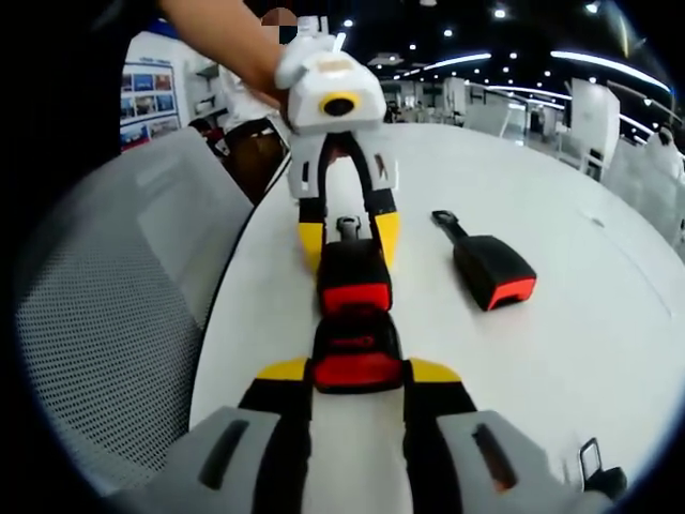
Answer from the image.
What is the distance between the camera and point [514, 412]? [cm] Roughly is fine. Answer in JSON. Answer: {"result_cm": 9}
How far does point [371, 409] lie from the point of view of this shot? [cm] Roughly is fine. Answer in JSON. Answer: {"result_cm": 11}
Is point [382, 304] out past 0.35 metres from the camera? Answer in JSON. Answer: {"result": false}
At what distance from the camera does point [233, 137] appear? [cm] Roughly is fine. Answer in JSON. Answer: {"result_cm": 87}
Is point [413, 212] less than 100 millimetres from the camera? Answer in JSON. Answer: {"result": false}
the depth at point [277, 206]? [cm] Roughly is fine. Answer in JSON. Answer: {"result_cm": 34}
